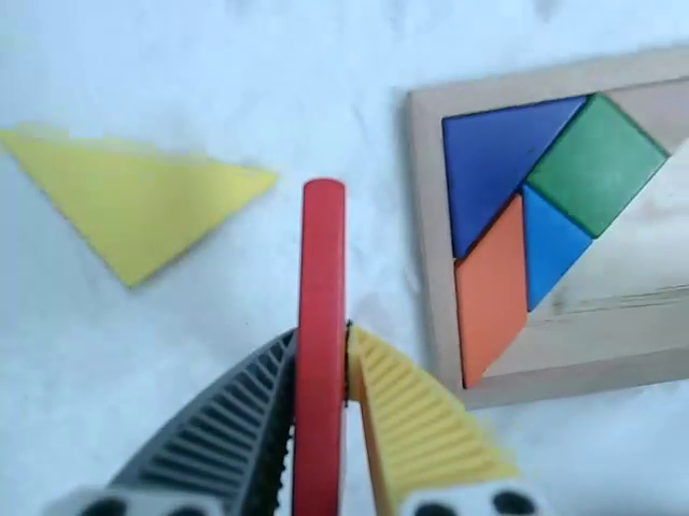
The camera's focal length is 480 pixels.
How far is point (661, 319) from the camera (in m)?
0.192
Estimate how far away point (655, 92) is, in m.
0.167
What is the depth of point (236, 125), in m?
0.168
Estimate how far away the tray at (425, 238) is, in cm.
18.7
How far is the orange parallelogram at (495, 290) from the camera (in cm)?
17.8
